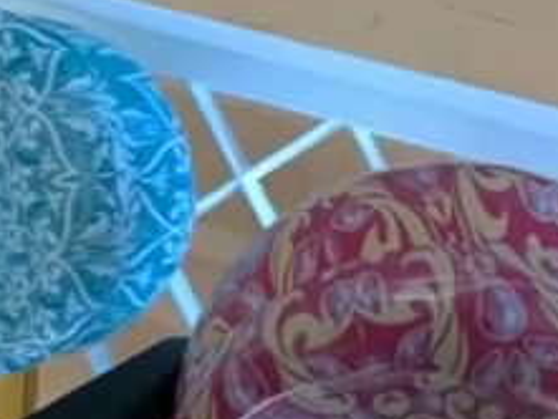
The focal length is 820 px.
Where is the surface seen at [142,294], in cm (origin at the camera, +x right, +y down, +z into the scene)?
(-2.3, 1.5, 14.6)

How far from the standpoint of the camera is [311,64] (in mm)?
151

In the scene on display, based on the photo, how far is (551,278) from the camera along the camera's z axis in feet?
0.252

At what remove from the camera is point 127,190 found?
13.3 centimetres

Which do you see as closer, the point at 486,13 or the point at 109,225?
the point at 109,225

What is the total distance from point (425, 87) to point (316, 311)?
7.5 cm

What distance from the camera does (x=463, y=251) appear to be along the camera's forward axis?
0.264ft

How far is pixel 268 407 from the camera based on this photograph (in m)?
0.080

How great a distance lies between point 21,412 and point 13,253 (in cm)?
6.0

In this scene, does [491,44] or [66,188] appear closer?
[66,188]

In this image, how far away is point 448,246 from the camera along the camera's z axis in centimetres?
8.1

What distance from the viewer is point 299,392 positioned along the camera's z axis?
0.080 meters

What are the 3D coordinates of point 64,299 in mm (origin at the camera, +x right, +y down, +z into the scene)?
(-33, 14, 134)

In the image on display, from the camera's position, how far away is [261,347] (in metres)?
0.080

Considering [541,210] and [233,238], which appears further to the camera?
[233,238]

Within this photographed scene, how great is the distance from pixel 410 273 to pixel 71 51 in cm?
7.9

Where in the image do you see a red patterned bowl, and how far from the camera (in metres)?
(465,417), 0.079 metres

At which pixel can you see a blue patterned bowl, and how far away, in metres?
[1,190], 0.135 metres
